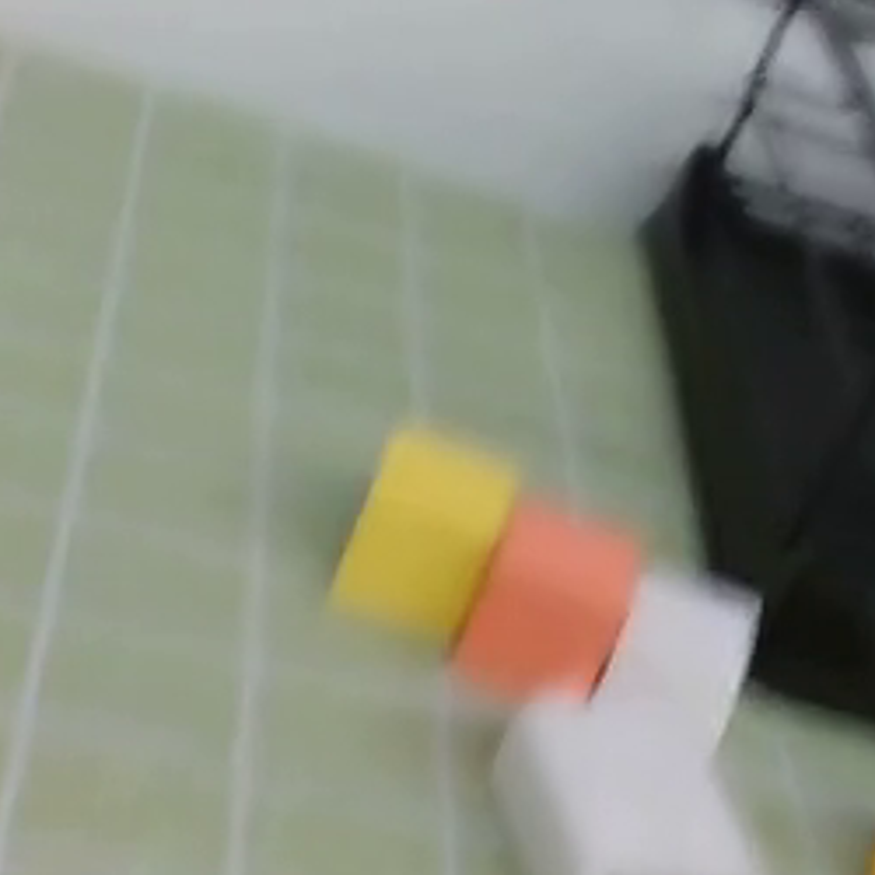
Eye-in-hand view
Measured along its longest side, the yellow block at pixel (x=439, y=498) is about 5.0 cm.
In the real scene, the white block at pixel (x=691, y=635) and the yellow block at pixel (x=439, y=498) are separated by 7.3 cm, point to point.
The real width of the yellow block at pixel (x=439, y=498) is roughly 3.4 cm.
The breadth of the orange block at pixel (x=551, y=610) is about 3.5 cm.
